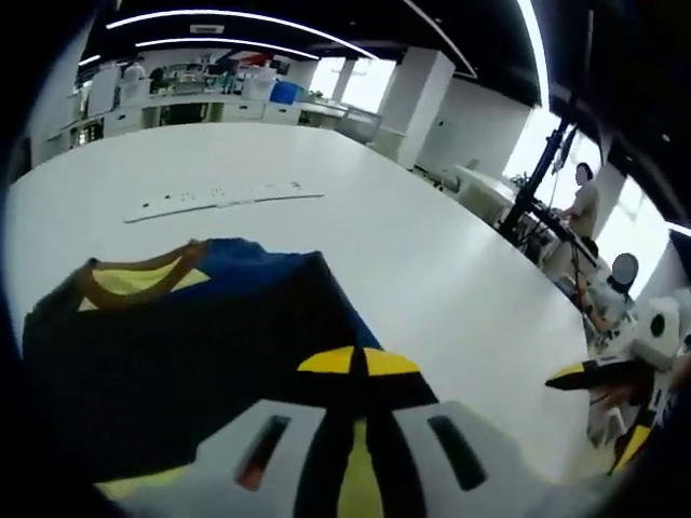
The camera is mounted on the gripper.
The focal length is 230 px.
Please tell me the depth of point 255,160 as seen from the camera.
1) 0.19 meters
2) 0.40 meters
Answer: 2
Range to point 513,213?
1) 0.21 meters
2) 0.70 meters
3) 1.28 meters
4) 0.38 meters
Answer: 2
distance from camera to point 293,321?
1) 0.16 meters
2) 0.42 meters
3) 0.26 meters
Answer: 1
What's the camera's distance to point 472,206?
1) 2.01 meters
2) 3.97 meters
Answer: 1
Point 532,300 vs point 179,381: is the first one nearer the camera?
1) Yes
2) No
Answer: 2
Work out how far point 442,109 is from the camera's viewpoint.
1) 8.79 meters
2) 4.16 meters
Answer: 2
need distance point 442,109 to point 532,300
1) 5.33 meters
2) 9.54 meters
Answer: 1
